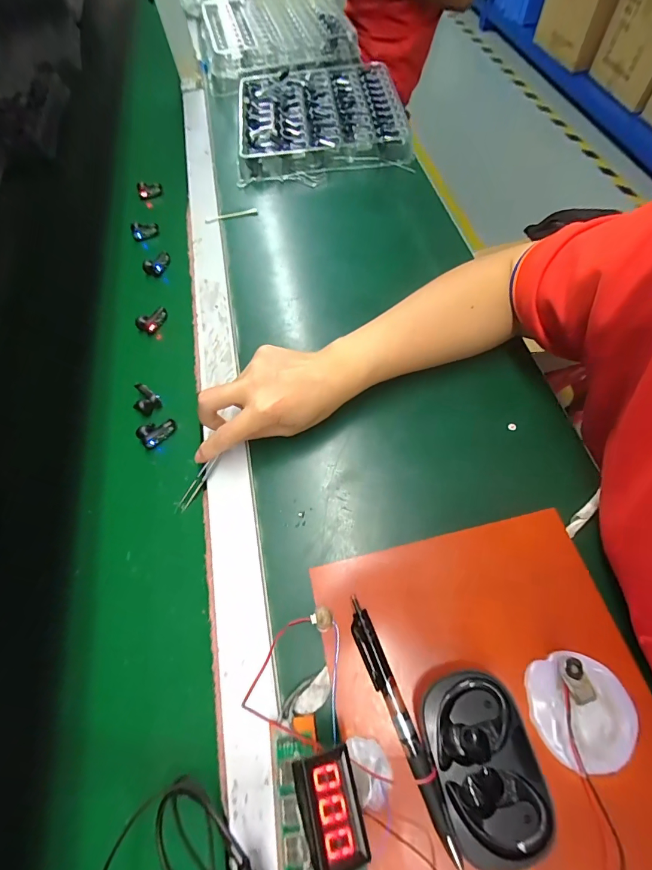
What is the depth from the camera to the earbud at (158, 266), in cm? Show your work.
Edge pixels: (143, 270), (170, 257)
True size parallel to the image plane ≈ 3.8 cm
Size in the image = sqrt((170 - 143)^2 + (270 - 257)^2) = 30 px
Focal length ≈ 380 px
Distance from the camera = focal length * true size / size in the image = 380 * 3.8 / 30 = 48.1 cm
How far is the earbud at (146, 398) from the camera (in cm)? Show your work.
Edge pixels: (146, 385), (146, 417)
True size parallel to the image plane ≈ 3.3 cm
Size in the image = 417 - 385 = 32 px
Distance from the camera = focal length * true size / size in the image = 380 * 3.3 / 32 = 39.2 cm
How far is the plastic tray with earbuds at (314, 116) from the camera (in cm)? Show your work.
Edge pixels: (238, 131), (408, 117)
True size parallel to the image plane ≈ 27.1 cm
Size in the image = sqrt((408 - 238)^2 + (131 - 117)^2) = 171 px
Distance from the camera = focal length * true size / size in the image = 380 * 27.1 / 171 = 60.2 cm
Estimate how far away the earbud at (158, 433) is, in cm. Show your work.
Edge pixels: (140, 442), (174, 420)
True size parallel to the image plane ≈ 4.0 cm
Size in the image = sqrt((174 - 140)^2 + (442 - 420)^2) = 40 px
Distance from the camera = focal length * true size / size in the image = 380 * 4.0 / 40 = 38.0 cm
